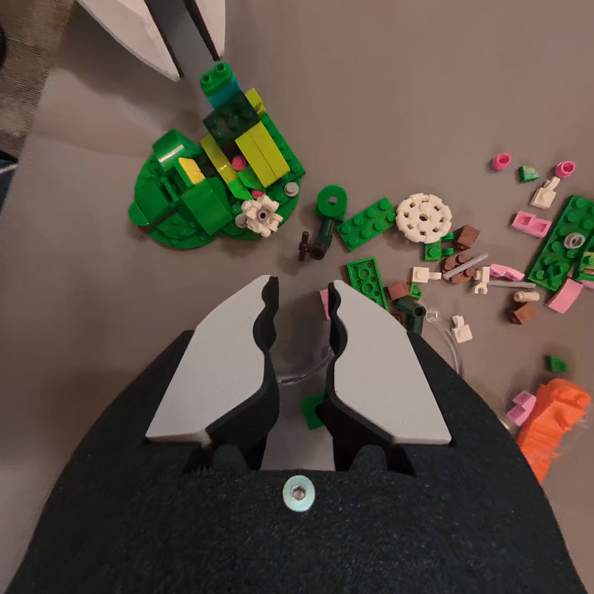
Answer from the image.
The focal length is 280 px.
Out of the point at (270,396) and the dark stem at (330,199), closest to the camera is the point at (270,396).
Between the point at (411,396) and the point at (580,538), the lens is nearest to the point at (411,396).
Straight-line distance, the build at (201,202) to the dark stem at (330,199): 7.1 cm.
Looking through the camera, the point at (451,384) is about 7.3 cm away.
The real-world distance between the point at (270,396) and the point at (293,400) is approximately 9.1 cm.
The camera is separated from the build at (201,202) by 15.1 cm.
